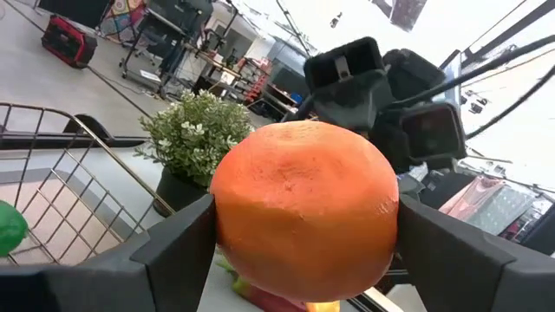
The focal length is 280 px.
(1) Compute the displacement from the fingertips to the orange in the end-effector frame. (Unit: inches)
Solution: left 0.1 inches, up 0.6 inches, back 0.8 inches
